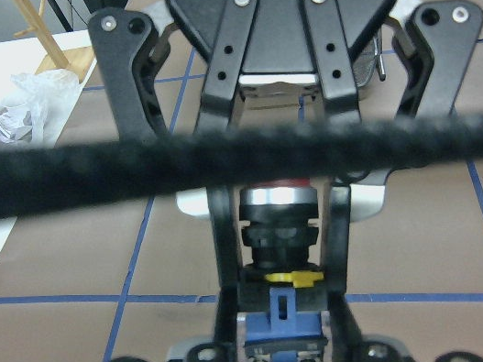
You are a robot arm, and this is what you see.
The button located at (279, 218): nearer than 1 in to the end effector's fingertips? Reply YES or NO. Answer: NO.
